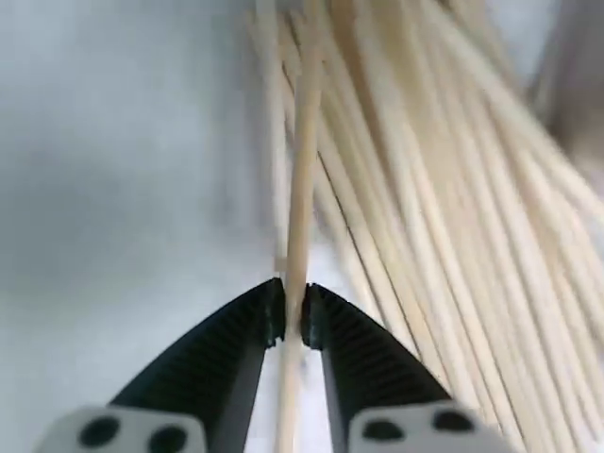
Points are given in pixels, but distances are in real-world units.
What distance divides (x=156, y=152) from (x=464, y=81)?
3.63 inches

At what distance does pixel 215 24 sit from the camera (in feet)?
0.381

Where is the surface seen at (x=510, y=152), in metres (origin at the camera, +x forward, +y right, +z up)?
(0.131, 0.061, 0.023)

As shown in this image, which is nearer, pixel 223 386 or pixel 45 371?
pixel 223 386

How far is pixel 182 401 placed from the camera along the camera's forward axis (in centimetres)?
8.2

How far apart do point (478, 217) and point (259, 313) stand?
75 millimetres

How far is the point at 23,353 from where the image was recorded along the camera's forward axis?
0.145 meters

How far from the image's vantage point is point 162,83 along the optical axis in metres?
0.120

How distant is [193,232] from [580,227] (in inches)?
4.91

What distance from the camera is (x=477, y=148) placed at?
0.417 feet

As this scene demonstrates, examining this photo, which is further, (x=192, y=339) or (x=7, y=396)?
(x=7, y=396)

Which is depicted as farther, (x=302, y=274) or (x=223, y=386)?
(x=302, y=274)

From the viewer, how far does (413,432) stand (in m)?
0.074

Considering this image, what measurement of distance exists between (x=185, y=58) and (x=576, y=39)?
0.109 meters

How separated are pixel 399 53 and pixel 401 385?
8.7 cm

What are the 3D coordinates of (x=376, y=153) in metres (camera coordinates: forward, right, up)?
(0.127, 0.019, 0.022)

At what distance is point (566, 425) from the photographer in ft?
0.539

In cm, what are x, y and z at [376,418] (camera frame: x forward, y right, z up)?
(7.7, 1.2, -3.5)

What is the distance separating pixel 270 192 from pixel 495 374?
0.342 ft

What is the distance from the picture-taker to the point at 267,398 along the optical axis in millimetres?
152

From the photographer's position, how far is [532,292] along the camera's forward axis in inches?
5.68
